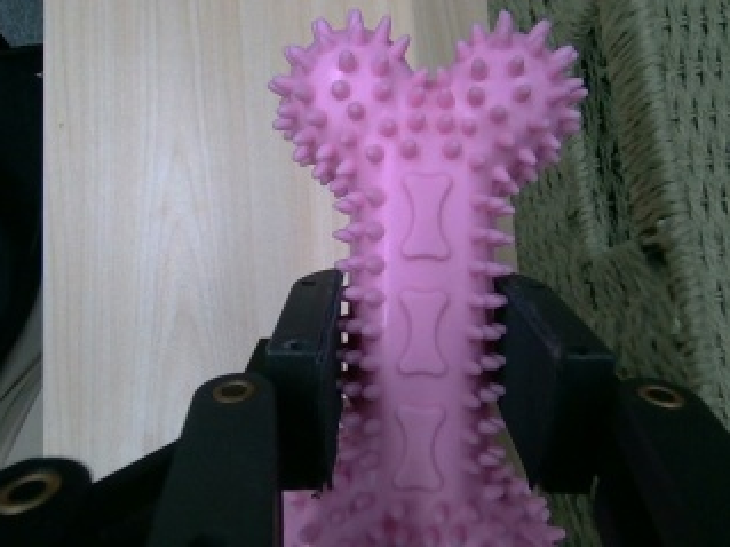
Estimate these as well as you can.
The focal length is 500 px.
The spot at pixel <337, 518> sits 7.5 centimeters from the camera.
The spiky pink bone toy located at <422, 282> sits 7.6 centimeters from the camera.
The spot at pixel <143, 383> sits 24.3 centimeters from the camera.
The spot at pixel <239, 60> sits 27.0 centimeters from the camera.
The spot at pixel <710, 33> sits 27.3 centimeters from the camera.
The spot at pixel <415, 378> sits 7.5 centimeters from the camera.
